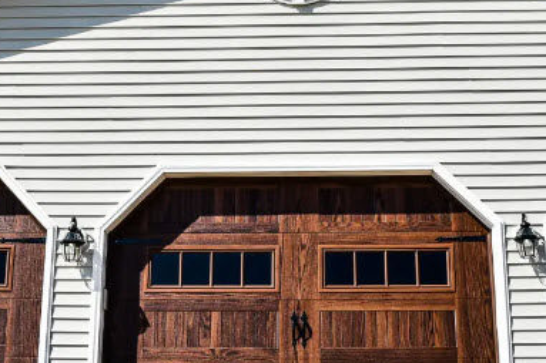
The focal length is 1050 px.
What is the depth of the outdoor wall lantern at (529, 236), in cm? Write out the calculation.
Edges: (524, 213), (535, 262)
Physical size ≈ 34.8 cm
Size in the image = √((535 - 524)² + (262 - 213)²) = 50 px
Distance = focal length · physical size / size in the image = 1050 · 34.8 / 50 = 730.8 cm
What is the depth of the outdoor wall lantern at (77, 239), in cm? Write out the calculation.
Edges: (74, 216), (74, 266)
Physical size ≈ 34.6 cm
Size in the image = 266 - 216 = 50 px
Distance = focal length · physical size / size in the image = 1050 · 34.6 / 50 = 726.6 cm
